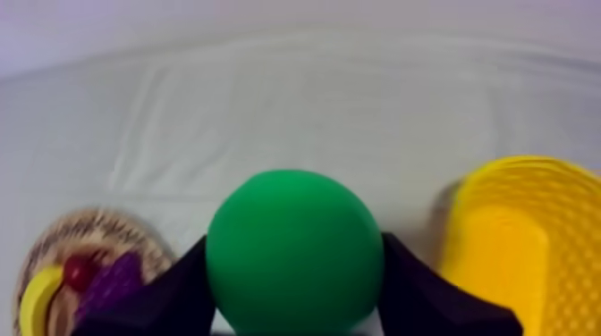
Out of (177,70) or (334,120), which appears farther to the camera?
(177,70)

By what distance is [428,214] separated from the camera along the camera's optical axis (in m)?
0.340

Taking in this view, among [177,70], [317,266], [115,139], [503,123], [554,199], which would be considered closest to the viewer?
[317,266]

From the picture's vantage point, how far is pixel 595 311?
22.0 centimetres

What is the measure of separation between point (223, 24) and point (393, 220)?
33.8 centimetres

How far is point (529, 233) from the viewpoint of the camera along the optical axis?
31.8cm

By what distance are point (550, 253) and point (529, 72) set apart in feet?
0.801

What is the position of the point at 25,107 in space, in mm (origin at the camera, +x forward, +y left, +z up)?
(461, 511, 111)

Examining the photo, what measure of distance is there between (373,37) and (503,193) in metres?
0.256

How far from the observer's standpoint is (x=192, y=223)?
35.8 centimetres

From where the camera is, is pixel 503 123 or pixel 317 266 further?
pixel 503 123

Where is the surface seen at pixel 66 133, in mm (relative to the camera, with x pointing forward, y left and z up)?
(424, 364, 53)

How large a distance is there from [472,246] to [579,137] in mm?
224

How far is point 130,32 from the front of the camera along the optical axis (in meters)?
0.445

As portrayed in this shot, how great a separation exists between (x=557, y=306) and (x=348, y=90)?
340mm

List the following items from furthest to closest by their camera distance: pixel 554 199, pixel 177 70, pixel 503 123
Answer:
pixel 177 70 → pixel 503 123 → pixel 554 199

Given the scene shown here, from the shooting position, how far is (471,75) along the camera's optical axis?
1.306 ft

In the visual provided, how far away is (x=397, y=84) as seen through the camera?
1.312 ft

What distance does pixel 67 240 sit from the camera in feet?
1.152

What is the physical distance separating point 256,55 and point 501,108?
0.319m

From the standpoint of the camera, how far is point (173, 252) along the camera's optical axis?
347 mm

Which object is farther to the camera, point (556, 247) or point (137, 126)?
point (137, 126)

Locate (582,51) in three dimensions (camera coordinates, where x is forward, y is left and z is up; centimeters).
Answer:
(38.7, -41.3, 18.0)
